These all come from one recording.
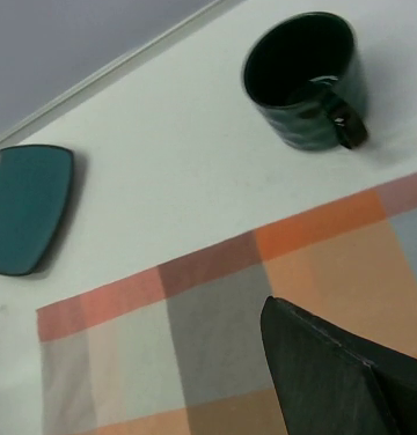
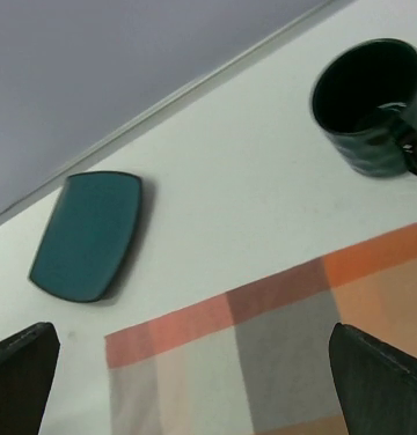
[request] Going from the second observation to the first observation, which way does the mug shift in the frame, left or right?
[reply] left
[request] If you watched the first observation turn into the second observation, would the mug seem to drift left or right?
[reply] right
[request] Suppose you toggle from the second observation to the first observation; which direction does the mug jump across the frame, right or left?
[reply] left
